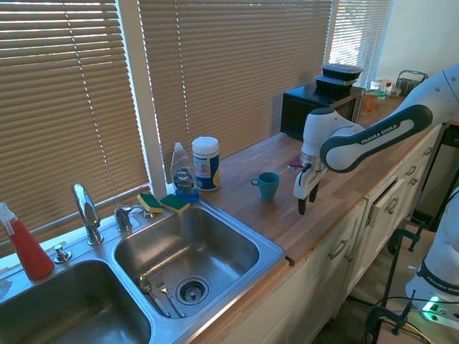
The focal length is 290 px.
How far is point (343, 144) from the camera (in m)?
0.71
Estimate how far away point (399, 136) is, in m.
0.66
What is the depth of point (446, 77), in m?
0.63
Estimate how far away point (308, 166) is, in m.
0.87
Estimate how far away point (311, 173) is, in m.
0.87
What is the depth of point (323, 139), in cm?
82.0
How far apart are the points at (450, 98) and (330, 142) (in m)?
0.26
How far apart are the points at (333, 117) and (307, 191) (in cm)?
23.5
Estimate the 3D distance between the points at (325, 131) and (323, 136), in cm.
1.5
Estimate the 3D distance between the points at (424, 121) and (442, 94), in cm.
6.5
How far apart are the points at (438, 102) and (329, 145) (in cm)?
24.0
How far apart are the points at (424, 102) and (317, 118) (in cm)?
25.0
